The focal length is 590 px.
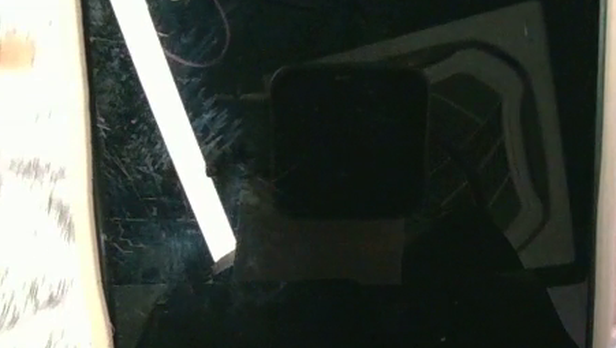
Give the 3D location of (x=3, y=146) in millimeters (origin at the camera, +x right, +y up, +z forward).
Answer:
(-107, 9, 215)

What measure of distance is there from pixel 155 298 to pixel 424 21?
51mm

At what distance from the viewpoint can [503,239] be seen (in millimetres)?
78

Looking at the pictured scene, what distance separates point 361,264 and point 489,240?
0.059ft

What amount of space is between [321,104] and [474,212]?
0.082 feet

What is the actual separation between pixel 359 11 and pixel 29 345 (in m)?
0.18

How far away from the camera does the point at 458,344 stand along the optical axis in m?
0.08

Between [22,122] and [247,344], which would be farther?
[22,122]

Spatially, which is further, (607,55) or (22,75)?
(22,75)

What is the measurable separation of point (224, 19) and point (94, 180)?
27 millimetres

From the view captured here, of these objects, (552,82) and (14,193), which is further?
(14,193)

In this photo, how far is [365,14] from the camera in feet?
0.26

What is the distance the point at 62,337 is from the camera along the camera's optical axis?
0.670ft

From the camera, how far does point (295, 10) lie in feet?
0.26

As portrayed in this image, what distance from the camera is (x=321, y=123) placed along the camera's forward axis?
79 millimetres

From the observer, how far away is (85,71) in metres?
0.08

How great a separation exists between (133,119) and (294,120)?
21 millimetres

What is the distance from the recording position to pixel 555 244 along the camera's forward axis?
0.08m

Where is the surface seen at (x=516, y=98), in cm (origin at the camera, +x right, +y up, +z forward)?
(2.8, 1.0, 7.8)

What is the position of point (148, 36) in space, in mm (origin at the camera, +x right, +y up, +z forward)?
(-21, 18, 80)

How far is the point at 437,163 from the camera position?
0.08 m
